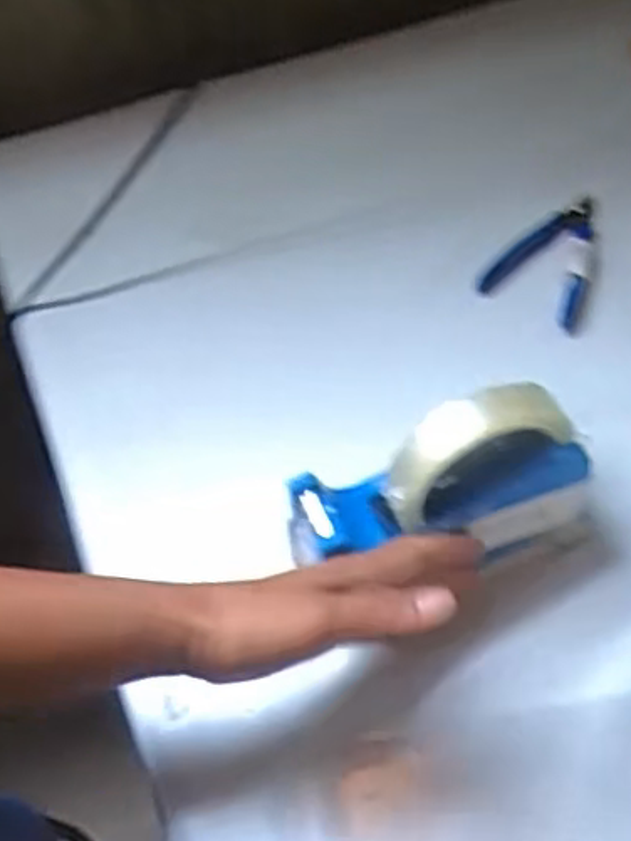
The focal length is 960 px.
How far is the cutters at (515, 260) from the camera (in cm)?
66.0
